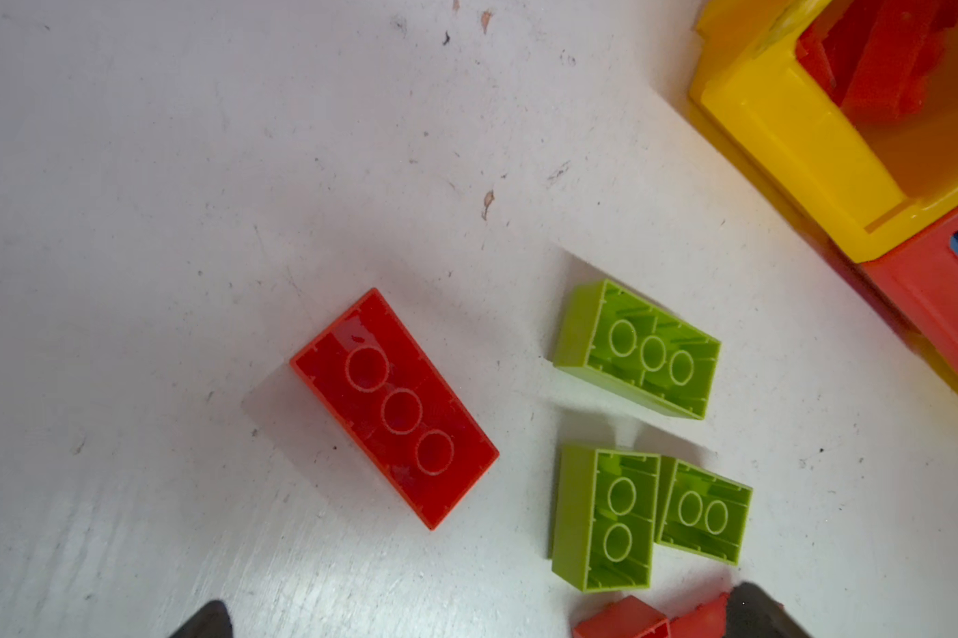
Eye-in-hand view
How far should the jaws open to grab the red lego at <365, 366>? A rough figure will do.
Just about 0.03 m.
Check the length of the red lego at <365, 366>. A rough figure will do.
It's 0.06 m long.
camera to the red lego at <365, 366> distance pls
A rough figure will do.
Close to 0.13 m.
